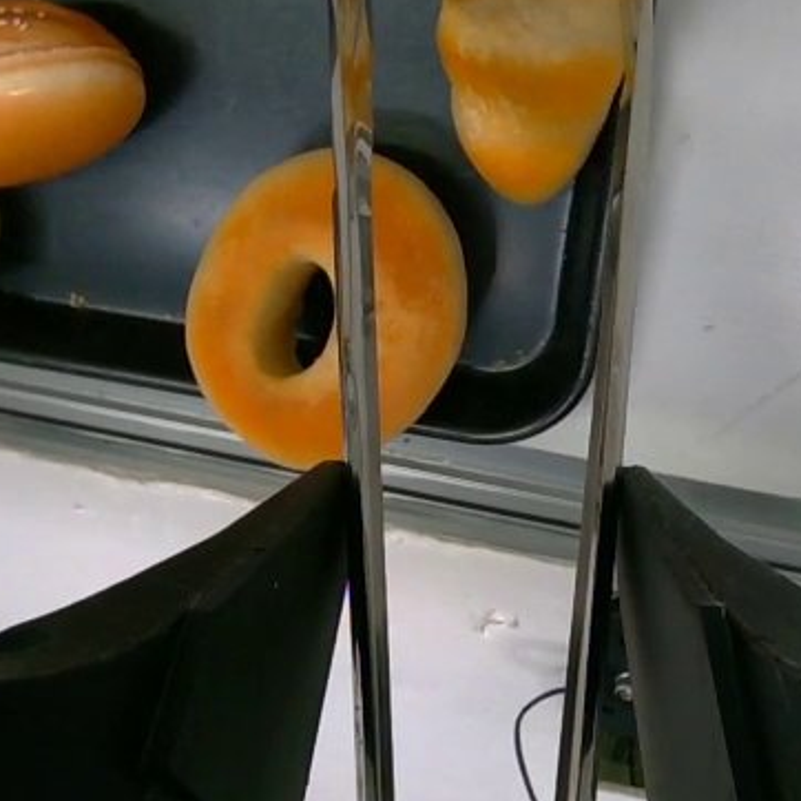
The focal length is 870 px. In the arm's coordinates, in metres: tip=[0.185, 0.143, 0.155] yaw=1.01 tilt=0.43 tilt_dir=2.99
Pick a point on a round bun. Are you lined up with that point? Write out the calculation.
Round bun: at (5, 91)
Spot straight below the gripper: (581, 234)
Gap right in the picture: about -0.152 m
Gap up in the picture: about 0.046 m
Picture right, in the arm's axes = (cos(yaw), sin(yaw)) = (cos(1.01), sin(1.01)) = (0.532, 0.847)
Picture up, in the arm's axes = (-sin(yaw), cos(yaw)) = (-0.847, 0.532)
Move = gap right * picture right + gap up * picture up = -0.152 * (0.532, 0.847) + 0.046 * (-0.847, 0.532) = (-0.120, -0.104) m
Target = tip + move = (0.185, 0.143) + (-0.120, -0.104) = (0.065, 0.039) m
Length of the move = sqrt((-0.120)^2 + (-0.104)^2) = 0.159 m
Lined up (within 0.02 m)? 0.159 >= 0.02, so no
